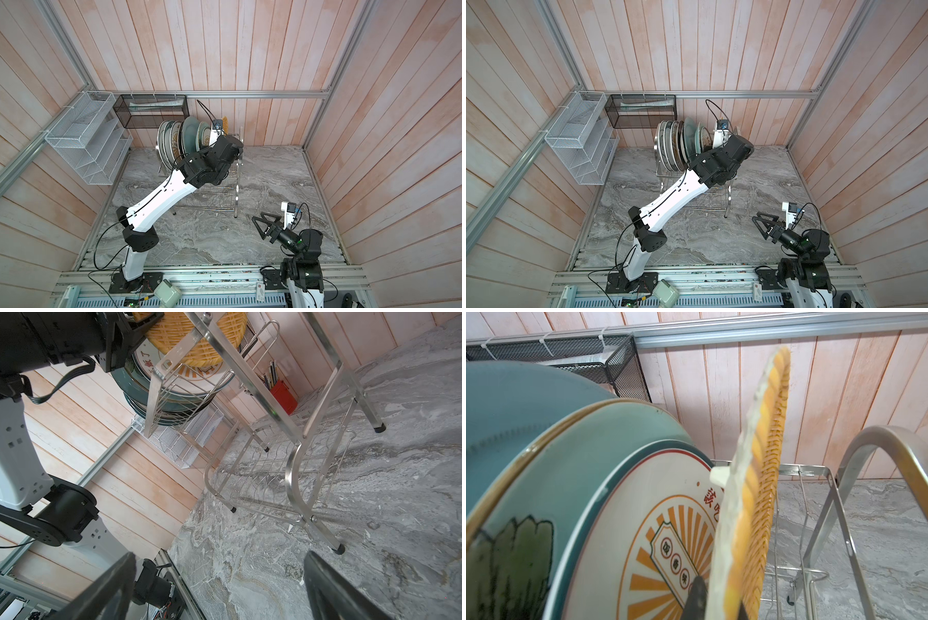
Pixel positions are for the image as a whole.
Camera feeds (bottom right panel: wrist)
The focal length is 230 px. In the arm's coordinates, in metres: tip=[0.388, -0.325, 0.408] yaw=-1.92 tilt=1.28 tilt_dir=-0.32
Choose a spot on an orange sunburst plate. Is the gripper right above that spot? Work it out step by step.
Orange sunburst plate: at (647, 565)
Going straight down, the gripper lands at: (711, 590)
Gap right in the picture ~ -0.032 m
Gap up in the picture ~ 0.015 m
Picture right, in the arm's axes = (cos(yaw), sin(yaw)) = (cos(-1.92), sin(-1.92)) = (-0.342, -0.940)
Picture up, in the arm's axes = (-sin(yaw), cos(yaw)) = (0.940, -0.342)
Move = gap right * picture right + gap up * picture up = -0.032 * (-0.342, -0.940) + 0.015 * (0.940, -0.342) = (0.025, 0.025) m
Target = tip + move = (0.388, -0.325) + (0.025, 0.025) = (0.413, -0.300) m
Distance to move = sqrt(0.025**2 + 0.025**2) = 0.035 m
Lined up (within 0.02 m)? 0.035 >= 0.02, so no
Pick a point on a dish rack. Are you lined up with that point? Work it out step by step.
Dish rack: at (909, 464)
Going straight down, the gripper lands at: (711, 590)
Gap right in the picture ~ 0.097 m
Gap up in the picture ~ 0.045 m
Picture right, in the arm's axes = (cos(yaw), sin(yaw)) = (cos(-1.92), sin(-1.92)) = (-0.342, -0.940)
Picture up, in the arm's axes = (-sin(yaw), cos(yaw)) = (0.940, -0.342)
Move = gap right * picture right + gap up * picture up = 0.097 * (-0.342, -0.940) + 0.045 * (0.940, -0.342) = (0.009, -0.107) m
Target = tip + move = (0.388, -0.325) + (0.009, -0.107) = (0.397, -0.432) m
Distance to move = sqrt(0.009**2 + (-0.107)**2) = 0.107 m
Lined up (within 0.02 m)? 0.107 >= 0.02, so no
